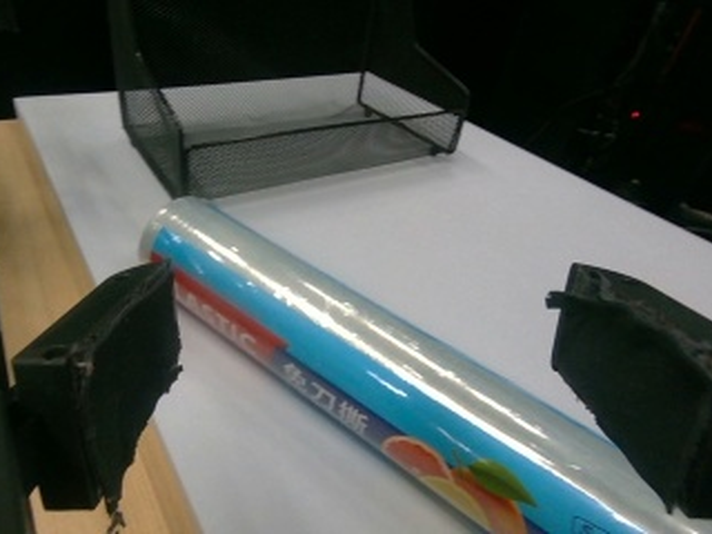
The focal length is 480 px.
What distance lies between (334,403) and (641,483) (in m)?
0.121

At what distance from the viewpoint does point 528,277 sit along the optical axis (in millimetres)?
386

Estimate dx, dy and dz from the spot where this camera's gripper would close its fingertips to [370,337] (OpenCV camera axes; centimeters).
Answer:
(0.7, 2.3, 10.9)

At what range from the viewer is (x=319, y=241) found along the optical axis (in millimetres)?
380

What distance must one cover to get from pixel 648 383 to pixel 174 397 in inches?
8.92

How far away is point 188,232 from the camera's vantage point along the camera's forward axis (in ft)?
0.874

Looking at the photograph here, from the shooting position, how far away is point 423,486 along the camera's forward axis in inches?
9.21

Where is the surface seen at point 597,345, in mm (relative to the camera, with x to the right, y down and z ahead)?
(42, 14, 87)

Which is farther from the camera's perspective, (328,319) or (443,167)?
(443,167)

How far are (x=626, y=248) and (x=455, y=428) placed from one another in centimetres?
33.0

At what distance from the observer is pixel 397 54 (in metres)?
0.548

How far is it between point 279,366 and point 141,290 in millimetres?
168

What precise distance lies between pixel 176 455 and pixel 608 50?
1.914 meters

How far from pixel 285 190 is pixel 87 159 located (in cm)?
18.7

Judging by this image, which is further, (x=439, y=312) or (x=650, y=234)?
(x=650, y=234)

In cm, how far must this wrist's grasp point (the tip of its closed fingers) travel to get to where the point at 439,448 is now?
11.4

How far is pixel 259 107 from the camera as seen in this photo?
558 mm

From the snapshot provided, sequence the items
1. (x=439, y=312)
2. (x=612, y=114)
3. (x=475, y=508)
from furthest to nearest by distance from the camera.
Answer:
(x=612, y=114) > (x=439, y=312) > (x=475, y=508)

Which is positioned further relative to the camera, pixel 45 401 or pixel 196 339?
pixel 196 339

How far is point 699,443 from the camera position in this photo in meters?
0.068

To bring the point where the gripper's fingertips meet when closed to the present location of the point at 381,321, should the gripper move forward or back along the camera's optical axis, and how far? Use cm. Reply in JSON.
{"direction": "forward", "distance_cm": 11.7}

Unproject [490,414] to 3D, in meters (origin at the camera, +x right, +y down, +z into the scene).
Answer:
(0.053, 0.059, 0.197)

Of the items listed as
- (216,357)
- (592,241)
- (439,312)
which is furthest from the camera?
(592,241)

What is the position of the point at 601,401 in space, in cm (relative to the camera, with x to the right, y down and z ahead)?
(4.3, 2.4, 8.8)

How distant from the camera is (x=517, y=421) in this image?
195 mm

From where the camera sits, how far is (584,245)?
1.438 ft

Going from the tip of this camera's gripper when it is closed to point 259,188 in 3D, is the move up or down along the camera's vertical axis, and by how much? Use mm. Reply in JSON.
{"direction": "up", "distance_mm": 78}
